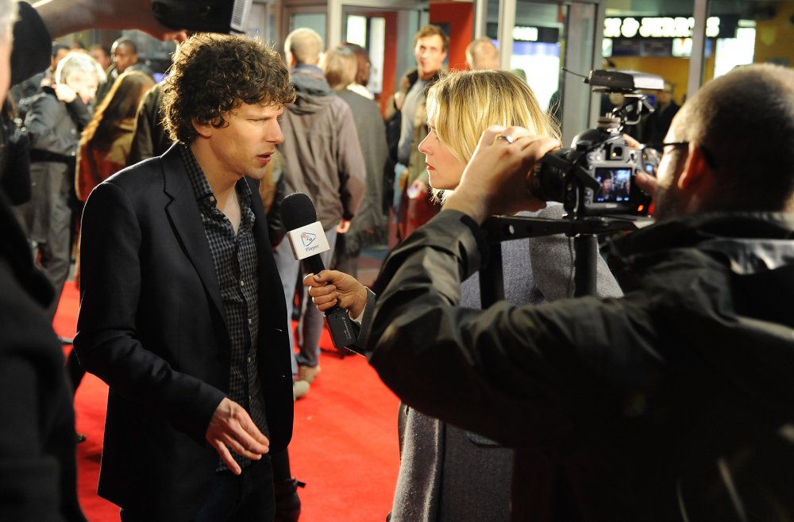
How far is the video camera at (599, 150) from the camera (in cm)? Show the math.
Endpoints: (601, 69), (601, 217)
Real size ≈ 22.1 cm
Apparent size = 217 - 69 = 148 px
Focal length ≈ 860 px
Distance from the camera = focal length × real size / apparent size = 860 × 22.1 / 148 = 128.4 cm
